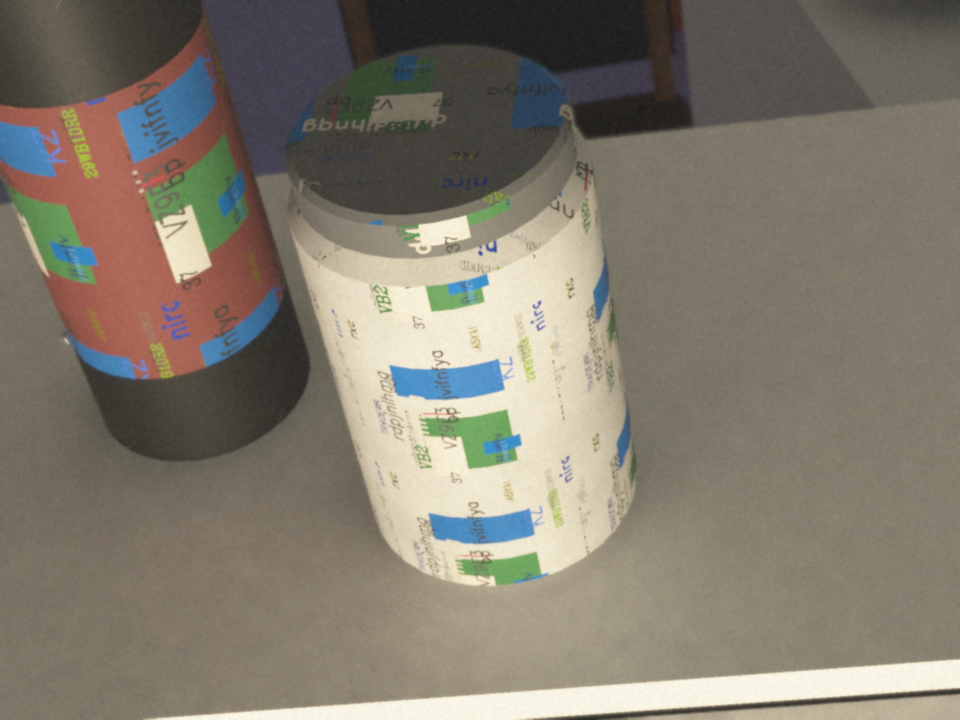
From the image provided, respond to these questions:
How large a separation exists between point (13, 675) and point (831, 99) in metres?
0.508

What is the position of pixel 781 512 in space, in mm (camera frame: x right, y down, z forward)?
(94, 47, 590)

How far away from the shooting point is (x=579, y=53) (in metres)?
2.485

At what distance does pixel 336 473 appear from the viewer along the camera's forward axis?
0.633 meters

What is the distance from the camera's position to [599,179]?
724 millimetres

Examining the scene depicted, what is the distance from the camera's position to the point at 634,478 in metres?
0.597

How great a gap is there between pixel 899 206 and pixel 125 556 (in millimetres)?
300

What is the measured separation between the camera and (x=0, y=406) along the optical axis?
2.242ft

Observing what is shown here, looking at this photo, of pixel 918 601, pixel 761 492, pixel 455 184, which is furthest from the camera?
pixel 761 492

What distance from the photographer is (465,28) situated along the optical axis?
2.449 m

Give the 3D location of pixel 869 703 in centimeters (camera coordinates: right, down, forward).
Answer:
(11.4, 10.0, 55.3)

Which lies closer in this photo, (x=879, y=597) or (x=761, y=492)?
(x=879, y=597)

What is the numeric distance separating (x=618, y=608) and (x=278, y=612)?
0.107 metres

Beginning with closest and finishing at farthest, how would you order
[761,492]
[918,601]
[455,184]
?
[455,184] < [918,601] < [761,492]

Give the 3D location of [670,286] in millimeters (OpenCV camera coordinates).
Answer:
(68, -26, 674)

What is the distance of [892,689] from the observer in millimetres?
551

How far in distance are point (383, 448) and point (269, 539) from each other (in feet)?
0.269

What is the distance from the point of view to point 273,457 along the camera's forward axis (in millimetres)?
643

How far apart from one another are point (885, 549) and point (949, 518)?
0.023 m

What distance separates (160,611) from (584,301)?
7.02 inches

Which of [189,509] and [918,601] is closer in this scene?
[918,601]

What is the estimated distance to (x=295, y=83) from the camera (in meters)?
3.516
